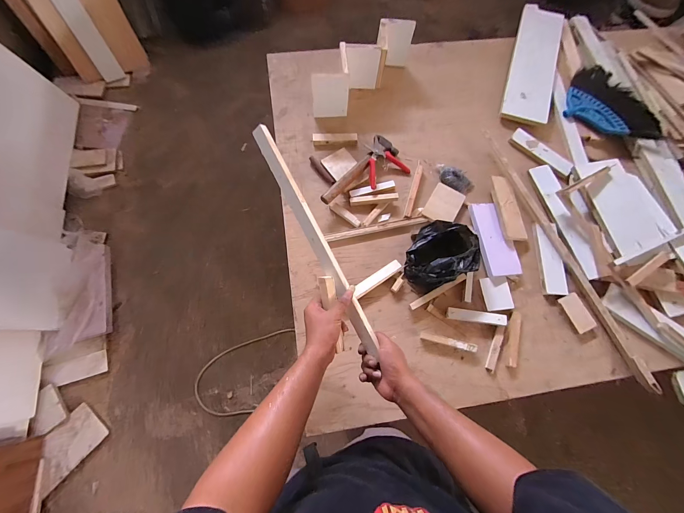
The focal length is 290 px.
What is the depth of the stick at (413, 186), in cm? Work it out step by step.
Opposite edges: (421, 161), (406, 218)
True span ≈ 17.9 cm
Span in pixels = sqrt((421 - 406)^2 + (218 - 161)^2) = 59 px
Depth = focal length * true span / span in pixels = 290 * 17.9 / 59 = 88.0 cm
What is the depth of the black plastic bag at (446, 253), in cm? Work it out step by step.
Opposite edges: (405, 255), (481, 255)
True span ≈ 20.4 cm
Span in pixels = 481 - 405 = 76 px
Depth = focal length * true span / span in pixels = 290 * 20.4 / 76 = 77.8 cm
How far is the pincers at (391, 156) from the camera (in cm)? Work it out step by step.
Opposite edges: (375, 134), (375, 189)
True span ≈ 16.9 cm
Span in pixels = 189 - 134 = 55 px
Depth = focal length * true span / span in pixels = 290 * 16.9 / 55 = 89.1 cm
